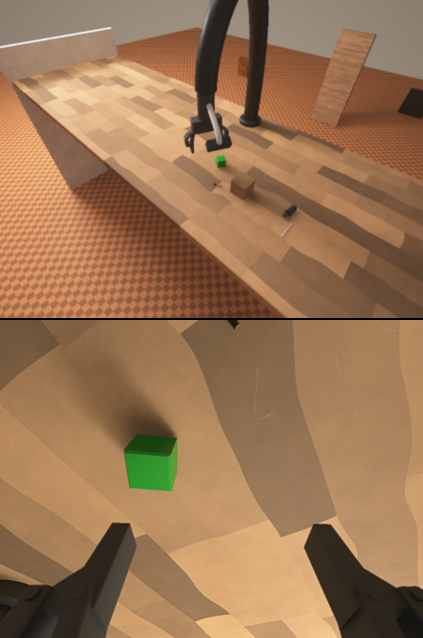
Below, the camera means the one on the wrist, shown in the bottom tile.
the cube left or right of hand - Left
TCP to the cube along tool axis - 1.7 in
